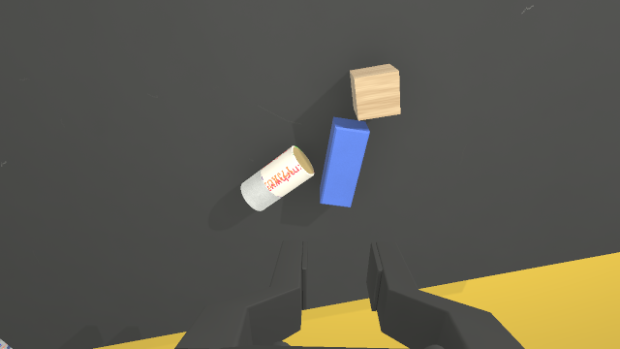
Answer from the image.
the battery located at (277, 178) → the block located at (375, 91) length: 87 mm
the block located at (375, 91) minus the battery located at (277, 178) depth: -30 mm
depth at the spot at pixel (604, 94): 209 mm
